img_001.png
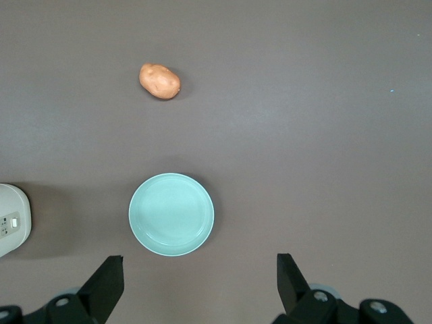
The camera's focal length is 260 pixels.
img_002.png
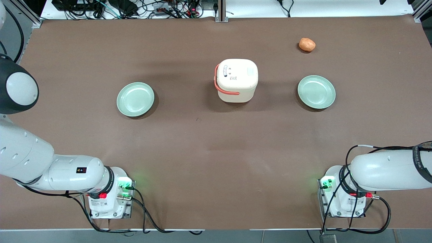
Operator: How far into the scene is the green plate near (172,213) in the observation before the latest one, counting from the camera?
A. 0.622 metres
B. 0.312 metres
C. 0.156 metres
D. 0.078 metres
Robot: A
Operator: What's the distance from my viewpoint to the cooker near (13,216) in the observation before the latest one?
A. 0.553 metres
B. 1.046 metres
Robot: A
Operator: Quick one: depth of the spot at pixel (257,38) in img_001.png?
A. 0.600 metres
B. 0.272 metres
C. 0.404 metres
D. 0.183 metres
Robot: A
